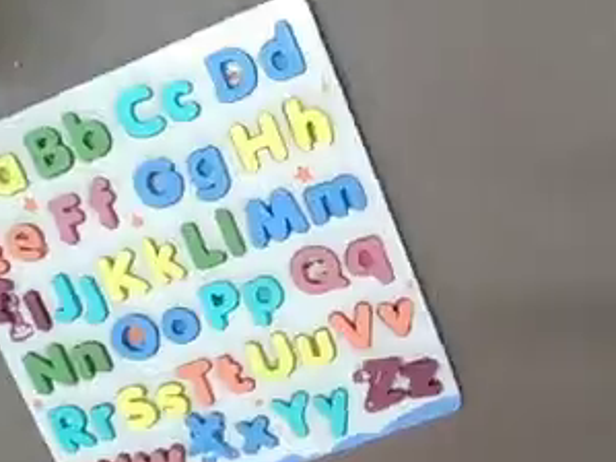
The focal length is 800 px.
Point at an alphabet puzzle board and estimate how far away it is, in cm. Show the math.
Position in the image: (184, 258)
Edge pixels: (1, 350), (386, 196)
Size in the image = √((386 - 1)² + (350 - 196)²) = 415 px
True size ≈ 30.1 cm
Depth = focal length × true size / size in the image = 800 × 30.1 / 415 = 58.0 cm
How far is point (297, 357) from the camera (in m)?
0.56
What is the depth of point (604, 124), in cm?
52.2
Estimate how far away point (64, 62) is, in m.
0.53
